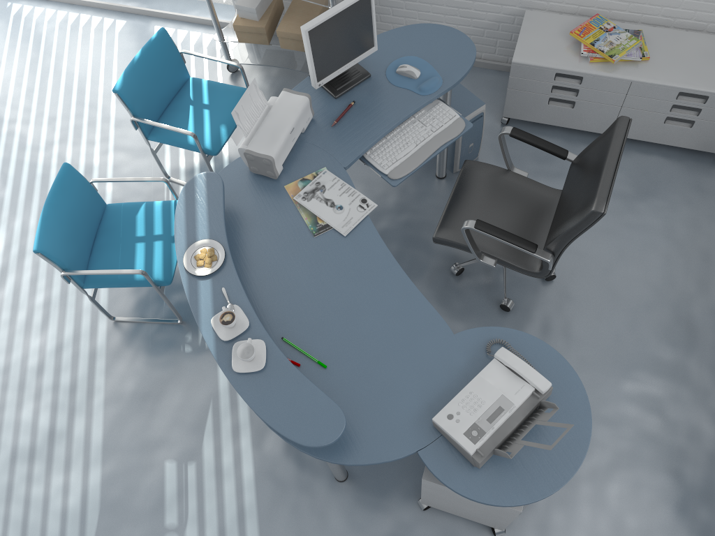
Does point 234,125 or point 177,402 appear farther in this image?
point 234,125

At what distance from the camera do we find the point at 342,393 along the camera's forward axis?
2187 mm

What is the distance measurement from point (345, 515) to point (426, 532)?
1.17 feet

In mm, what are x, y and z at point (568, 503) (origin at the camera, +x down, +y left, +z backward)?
(1010, -902, -2653)

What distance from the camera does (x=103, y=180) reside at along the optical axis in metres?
3.04

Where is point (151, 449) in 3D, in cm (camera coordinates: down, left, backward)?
(86, 97, -292)

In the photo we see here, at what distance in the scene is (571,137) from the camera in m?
3.62

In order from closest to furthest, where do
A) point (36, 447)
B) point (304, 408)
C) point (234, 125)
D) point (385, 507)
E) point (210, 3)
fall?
1. point (304, 408)
2. point (385, 507)
3. point (36, 447)
4. point (234, 125)
5. point (210, 3)

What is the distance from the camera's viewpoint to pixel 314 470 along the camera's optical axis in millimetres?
2806

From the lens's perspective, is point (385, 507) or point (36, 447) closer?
point (385, 507)

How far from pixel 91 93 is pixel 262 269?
247 centimetres

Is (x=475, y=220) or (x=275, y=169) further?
(x=475, y=220)

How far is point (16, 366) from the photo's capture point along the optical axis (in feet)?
10.5

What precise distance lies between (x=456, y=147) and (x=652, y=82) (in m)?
1.02

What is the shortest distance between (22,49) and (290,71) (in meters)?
1.98

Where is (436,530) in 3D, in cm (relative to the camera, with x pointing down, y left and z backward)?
(112, -34, -264)

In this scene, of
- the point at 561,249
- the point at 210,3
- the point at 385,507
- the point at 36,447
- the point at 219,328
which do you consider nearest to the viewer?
the point at 219,328

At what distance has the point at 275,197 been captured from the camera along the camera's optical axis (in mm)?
2632

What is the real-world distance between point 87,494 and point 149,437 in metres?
0.36

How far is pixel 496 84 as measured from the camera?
387cm

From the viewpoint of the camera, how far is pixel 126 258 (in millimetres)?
2976

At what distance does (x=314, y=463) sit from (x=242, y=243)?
1067 millimetres

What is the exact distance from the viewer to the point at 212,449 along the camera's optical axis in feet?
9.49
